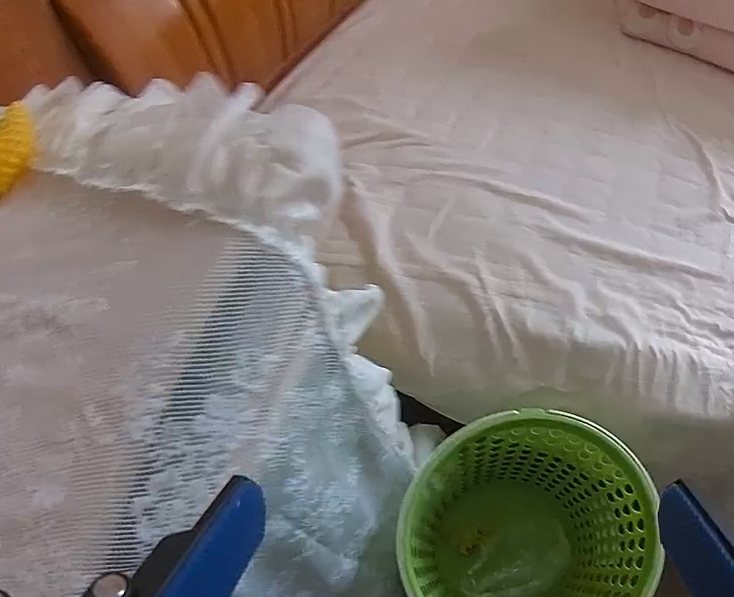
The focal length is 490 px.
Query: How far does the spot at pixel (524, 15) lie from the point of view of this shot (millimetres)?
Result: 931 mm
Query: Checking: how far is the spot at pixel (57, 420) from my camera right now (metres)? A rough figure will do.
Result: 0.22 m
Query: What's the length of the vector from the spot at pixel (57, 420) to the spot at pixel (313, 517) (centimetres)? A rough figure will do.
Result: 19 cm
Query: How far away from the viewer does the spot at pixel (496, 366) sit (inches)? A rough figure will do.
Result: 21 in
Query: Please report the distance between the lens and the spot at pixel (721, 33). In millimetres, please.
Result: 738 mm
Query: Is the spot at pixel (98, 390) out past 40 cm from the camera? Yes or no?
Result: no
